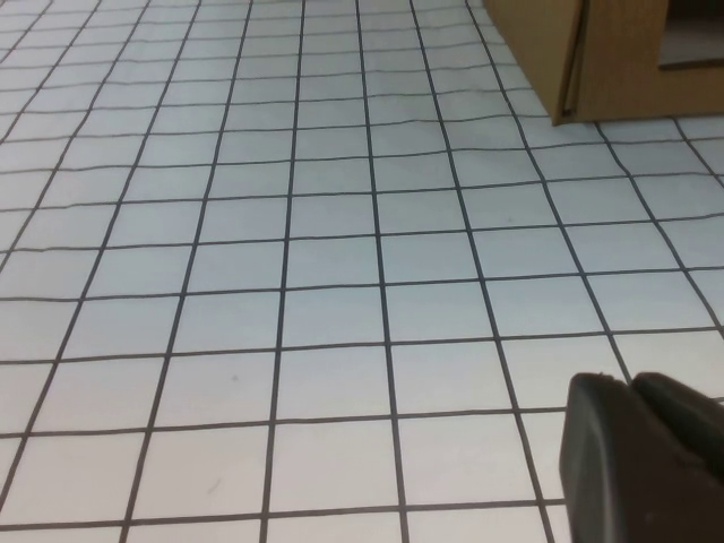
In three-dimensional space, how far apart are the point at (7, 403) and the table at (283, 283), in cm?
Roughly 12.4 centimeters.

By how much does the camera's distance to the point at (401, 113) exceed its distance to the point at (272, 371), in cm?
Roughly 16.0 centimeters.

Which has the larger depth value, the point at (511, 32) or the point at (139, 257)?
The point at (511, 32).

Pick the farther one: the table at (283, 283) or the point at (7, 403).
The table at (283, 283).

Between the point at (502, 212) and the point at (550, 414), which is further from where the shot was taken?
The point at (502, 212).

